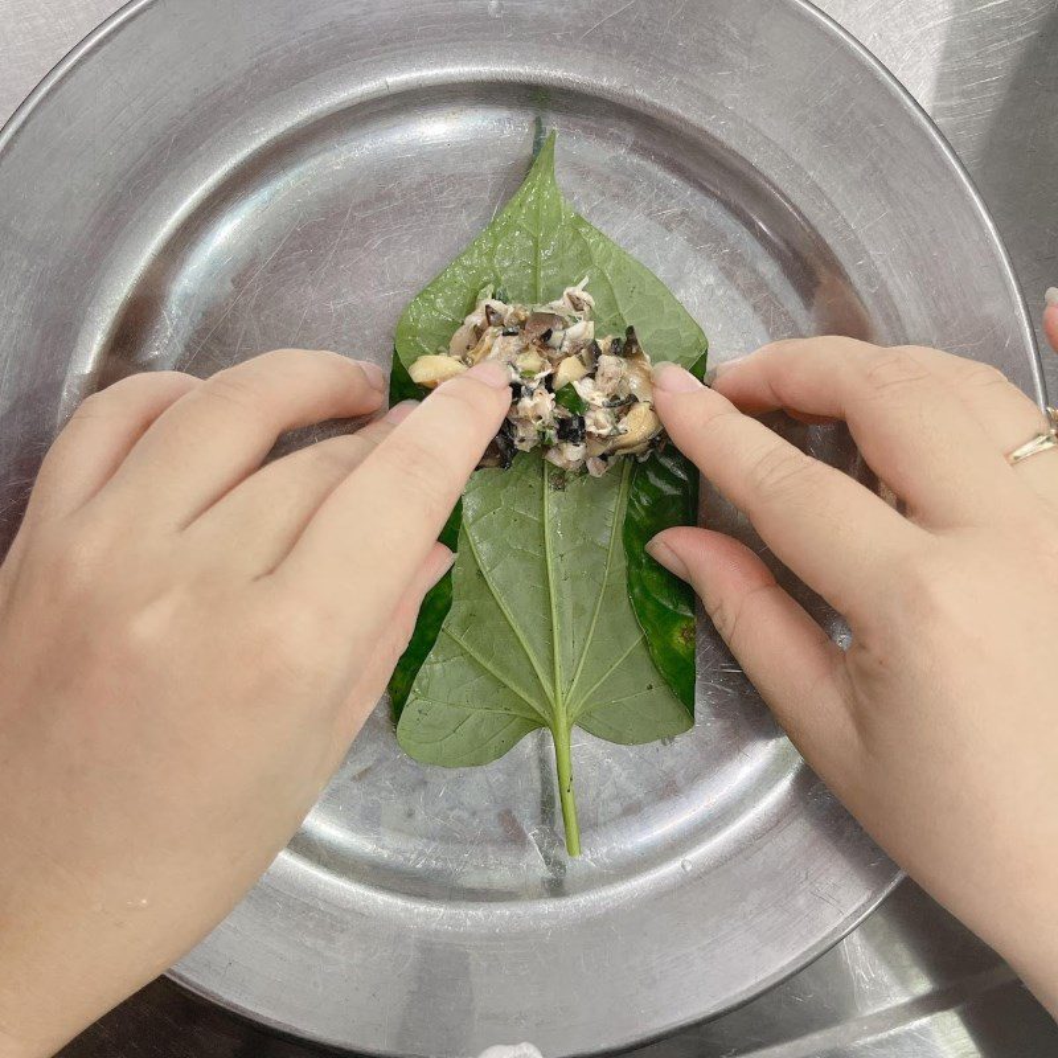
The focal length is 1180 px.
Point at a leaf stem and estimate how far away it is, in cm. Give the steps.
Position in the image: (566, 786)
Opposite edges: (558, 717), (574, 854)
Apparent size = √((574 − 558)² + (854 − 717)²) = 138 px
Physical size ≈ 3.3 cm
Depth = focal length × physical size ÷ apparent size = 1180 × 3.3 ÷ 138 = 28.2 cm
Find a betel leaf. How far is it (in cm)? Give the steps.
Position in the image: (550, 532)
Opposite edges: (550, 140), (566, 844)
Apparent size = √((566 − 550)² + (844 − 140)²) = 704 px
Physical size ≈ 16.6 cm
Depth = focal length × physical size ÷ apparent size = 1180 × 16.6 ÷ 704 = 27.8 cm
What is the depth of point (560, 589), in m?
0.277
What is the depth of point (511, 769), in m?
0.292
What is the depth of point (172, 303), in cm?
29.2
